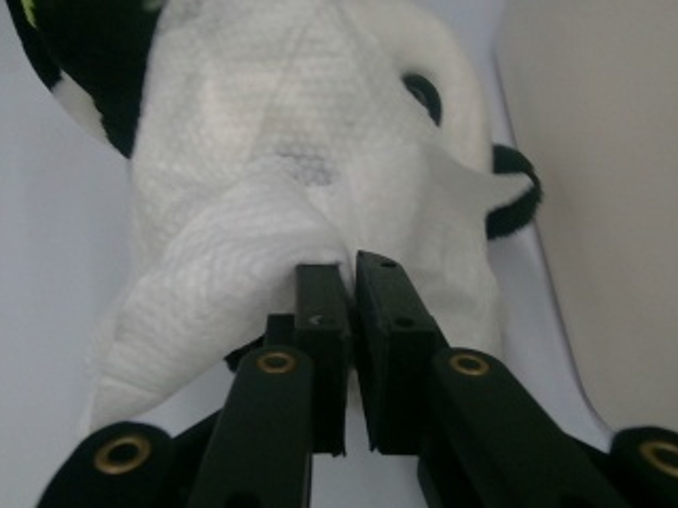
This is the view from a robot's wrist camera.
**Judging from the image, how far is the spot at (x=45, y=352) from the spot at (x=206, y=87), in centimeters?**
16

**Could you estimate how far the spot at (x=147, y=180) is from the camera, in centimeters?**
12

**If you stretched a string from the spot at (x=22, y=102) straight to the spot at (x=24, y=231), how long would it be, in centimeters?**
9

**Judging from the image, how far is the spot at (x=193, y=96) from the spot at (x=47, y=138), in centimeters?**
18

**please estimate depth for the spot at (x=47, y=138)
Answer in centimeters.**
25

**How much further from the camera does the spot at (x=22, y=102) appear to be than the spot at (x=45, y=352), in centimeters?**
5

**For this image, determine the depth of the spot at (x=193, y=96). Answer in centimeters.**
12

**Need the closer of the spot at (x=206, y=87) and the spot at (x=24, y=231) to the camera.**
spot at (x=206, y=87)

